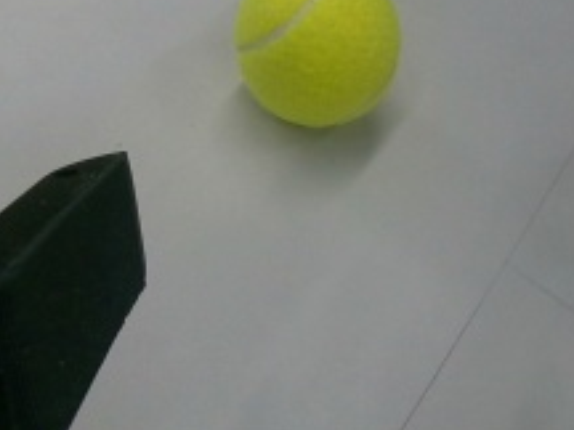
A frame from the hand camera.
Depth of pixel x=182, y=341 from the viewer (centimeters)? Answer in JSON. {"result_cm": 19.4}
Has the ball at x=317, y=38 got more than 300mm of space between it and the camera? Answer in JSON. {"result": false}
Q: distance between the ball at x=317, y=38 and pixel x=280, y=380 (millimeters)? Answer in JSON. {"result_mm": 119}
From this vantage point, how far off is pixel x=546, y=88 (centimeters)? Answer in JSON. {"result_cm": 29.0}
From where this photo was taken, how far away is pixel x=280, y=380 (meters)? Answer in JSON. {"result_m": 0.191}
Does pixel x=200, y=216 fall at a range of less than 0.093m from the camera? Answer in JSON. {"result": false}
